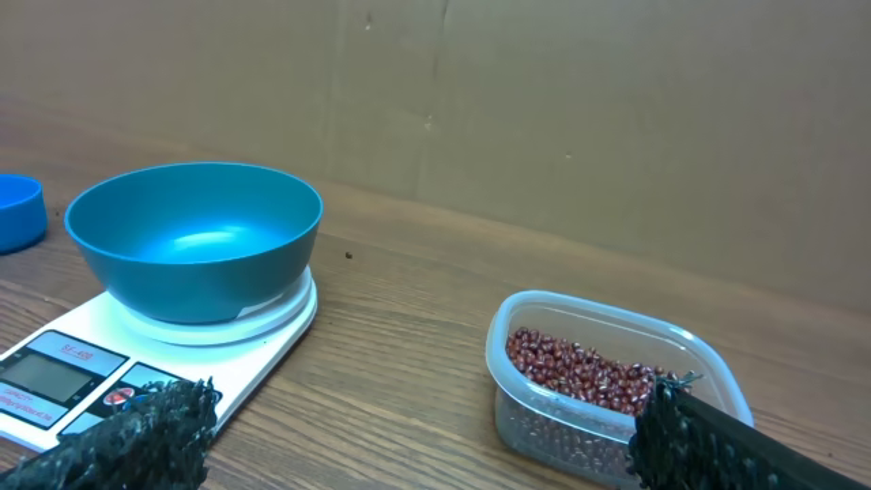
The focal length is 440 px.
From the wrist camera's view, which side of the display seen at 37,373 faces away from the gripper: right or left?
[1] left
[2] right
1
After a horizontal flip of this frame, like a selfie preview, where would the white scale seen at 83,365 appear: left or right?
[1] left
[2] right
2
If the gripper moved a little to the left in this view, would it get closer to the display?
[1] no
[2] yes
2
